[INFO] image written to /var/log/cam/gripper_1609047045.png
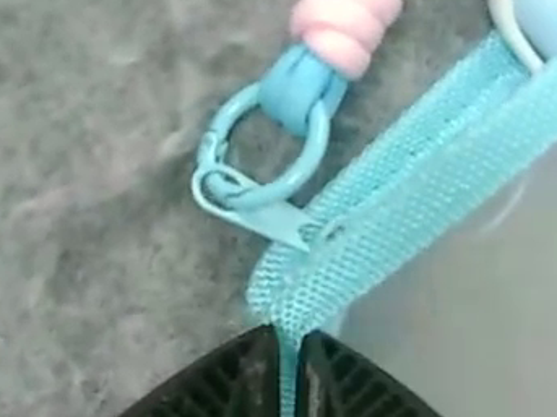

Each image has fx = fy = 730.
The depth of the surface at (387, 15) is 118 mm.
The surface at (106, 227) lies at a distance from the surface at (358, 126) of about 47 mm.
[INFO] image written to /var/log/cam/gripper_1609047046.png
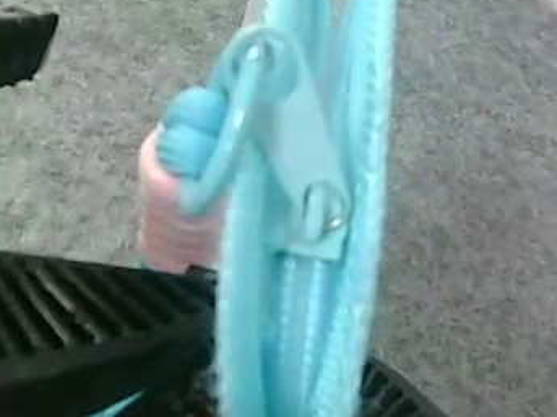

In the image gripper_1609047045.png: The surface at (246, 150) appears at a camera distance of 126 mm.
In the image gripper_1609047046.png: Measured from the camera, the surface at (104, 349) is 107 mm away.
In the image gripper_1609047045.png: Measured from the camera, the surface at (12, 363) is 119 mm away.
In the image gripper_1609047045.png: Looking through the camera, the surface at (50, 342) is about 121 mm away.
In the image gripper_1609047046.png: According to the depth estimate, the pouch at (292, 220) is 109 mm from the camera.
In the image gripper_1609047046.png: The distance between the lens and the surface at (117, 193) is 308 mm.
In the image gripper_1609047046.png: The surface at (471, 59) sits 370 mm from the camera.
